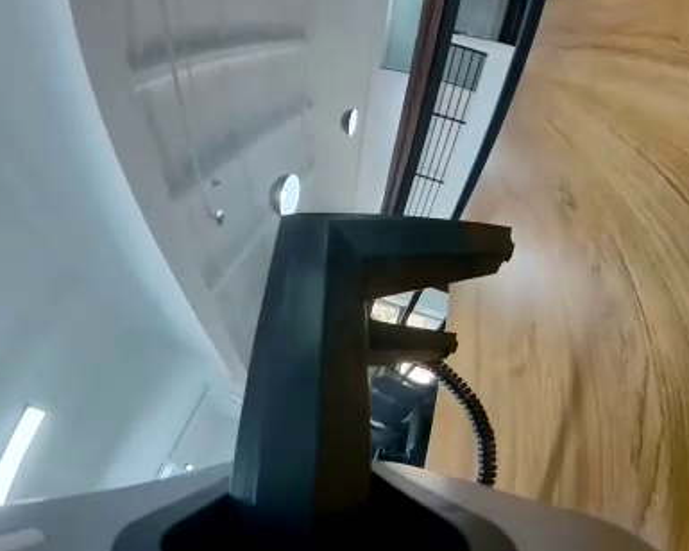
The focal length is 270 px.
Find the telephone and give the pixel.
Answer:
(326,360)

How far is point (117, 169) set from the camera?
1.065 meters

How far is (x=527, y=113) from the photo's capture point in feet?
1.449

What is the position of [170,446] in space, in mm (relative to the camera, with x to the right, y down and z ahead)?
(-1822, 1727, 2115)

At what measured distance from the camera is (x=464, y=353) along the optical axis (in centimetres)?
43.1

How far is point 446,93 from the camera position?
4767mm

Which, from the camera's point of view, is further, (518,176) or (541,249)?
(518,176)

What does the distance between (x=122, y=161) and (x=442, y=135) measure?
18.831 feet

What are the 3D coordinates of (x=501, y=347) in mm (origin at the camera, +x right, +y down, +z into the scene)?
(207, 87, 320)

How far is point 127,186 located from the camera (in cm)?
113.2

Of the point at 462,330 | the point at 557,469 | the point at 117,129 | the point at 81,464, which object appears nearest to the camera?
the point at 557,469

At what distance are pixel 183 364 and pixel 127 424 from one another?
967 millimetres

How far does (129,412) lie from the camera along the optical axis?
2.233 m

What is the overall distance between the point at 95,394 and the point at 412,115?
343.7cm

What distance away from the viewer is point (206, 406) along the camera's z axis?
2.638 meters

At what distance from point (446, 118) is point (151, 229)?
562.3 centimetres

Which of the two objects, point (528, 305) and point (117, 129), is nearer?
point (528, 305)

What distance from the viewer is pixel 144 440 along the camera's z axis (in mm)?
2088
